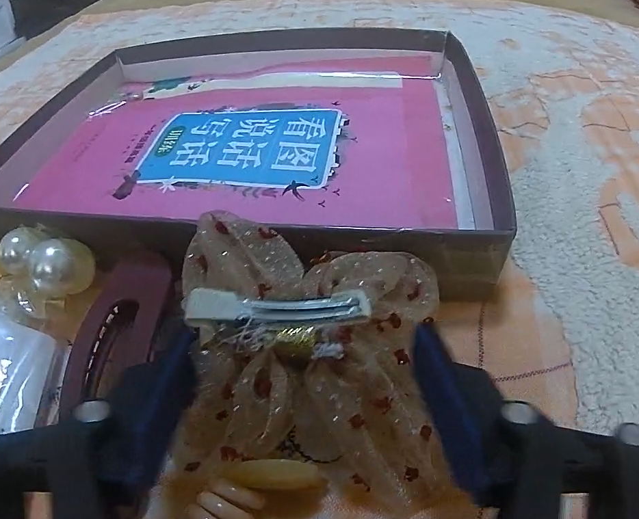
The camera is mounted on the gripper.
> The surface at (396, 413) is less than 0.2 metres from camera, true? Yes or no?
yes
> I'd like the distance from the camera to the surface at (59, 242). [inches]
approximately 5.9 inches
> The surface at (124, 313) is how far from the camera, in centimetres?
approximately 14.6 centimetres
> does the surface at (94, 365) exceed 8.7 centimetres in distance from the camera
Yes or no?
yes
